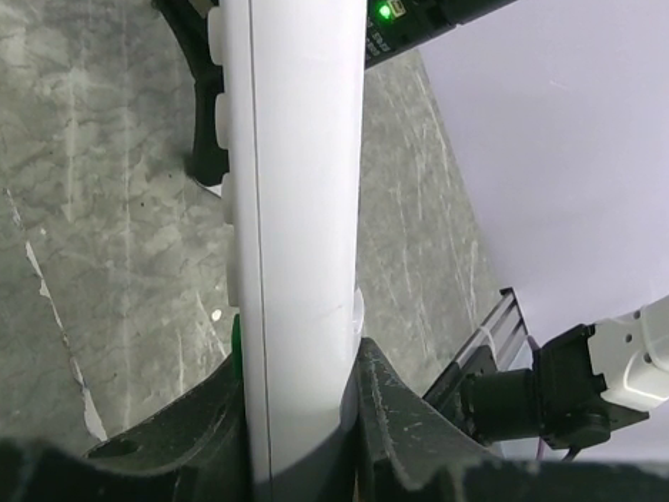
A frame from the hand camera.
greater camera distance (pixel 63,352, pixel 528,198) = Pixel 528,198.
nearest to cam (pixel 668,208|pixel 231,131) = Pixel 231,131.
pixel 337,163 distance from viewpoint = 3.0 inches.
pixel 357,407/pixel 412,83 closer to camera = Pixel 357,407.
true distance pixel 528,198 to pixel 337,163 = 28.2 inches.
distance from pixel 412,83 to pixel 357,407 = 24.4 inches.
